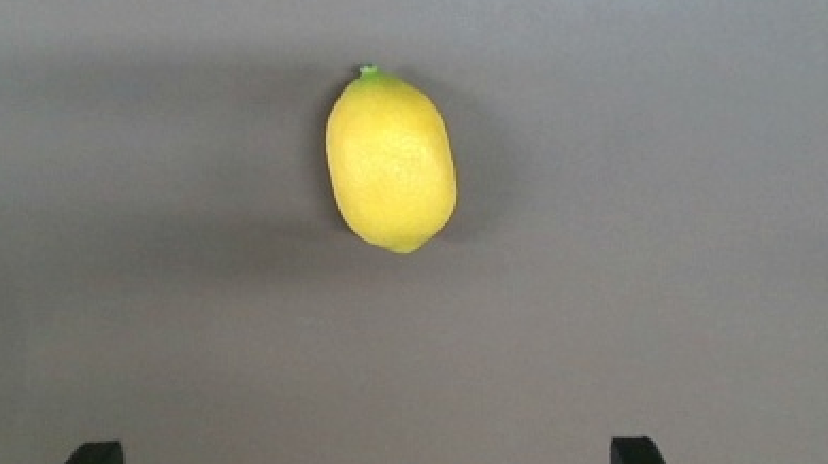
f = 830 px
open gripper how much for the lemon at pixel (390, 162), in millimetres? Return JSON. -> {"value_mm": 59}
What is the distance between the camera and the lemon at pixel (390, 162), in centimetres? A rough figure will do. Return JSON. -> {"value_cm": 38}
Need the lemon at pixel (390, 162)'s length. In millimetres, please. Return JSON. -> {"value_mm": 91}
